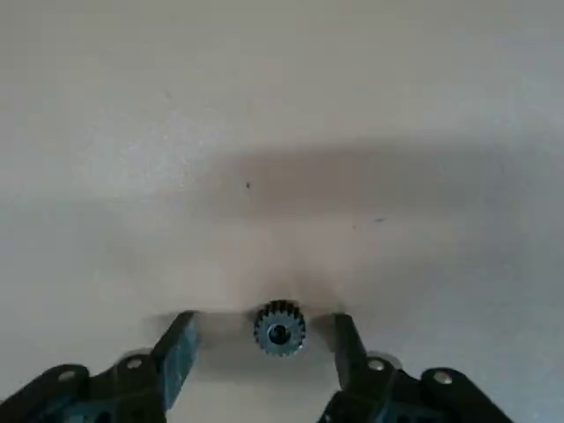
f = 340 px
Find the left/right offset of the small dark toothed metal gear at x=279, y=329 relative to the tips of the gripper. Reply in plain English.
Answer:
For the fingers to line up with the small dark toothed metal gear at x=279, y=329, the hand should shift 0.7 centimetres right.
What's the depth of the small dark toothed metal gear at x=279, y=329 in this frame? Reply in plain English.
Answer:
Seen from the camera, the small dark toothed metal gear at x=279, y=329 lies at a depth of 14.7 centimetres.
